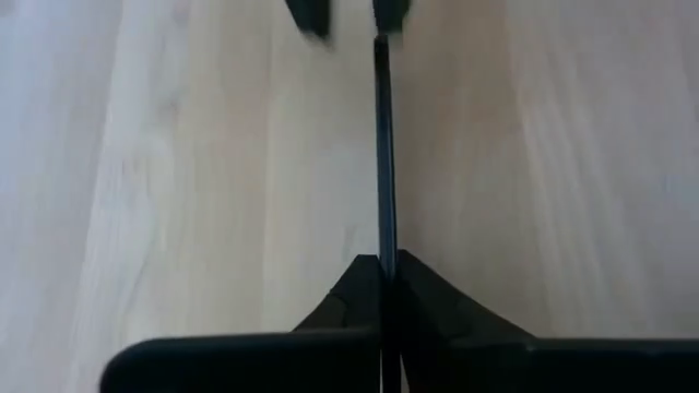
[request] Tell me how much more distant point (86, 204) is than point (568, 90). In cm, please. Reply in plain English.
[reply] The additional distance from the camera to point (86, 204), beyond point (568, 90), is 5.5 cm.
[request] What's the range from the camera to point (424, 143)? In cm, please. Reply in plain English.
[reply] The distance from the camera to point (424, 143) is 12.0 cm.
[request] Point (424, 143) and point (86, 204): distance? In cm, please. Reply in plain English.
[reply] In the real scene, point (424, 143) and point (86, 204) are separated by 15.7 cm, point to point.
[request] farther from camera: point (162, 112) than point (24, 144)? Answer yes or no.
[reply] no
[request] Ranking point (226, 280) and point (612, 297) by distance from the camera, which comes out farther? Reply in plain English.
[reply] Of point (226, 280) and point (612, 297), the one with the larger depth is point (226, 280).
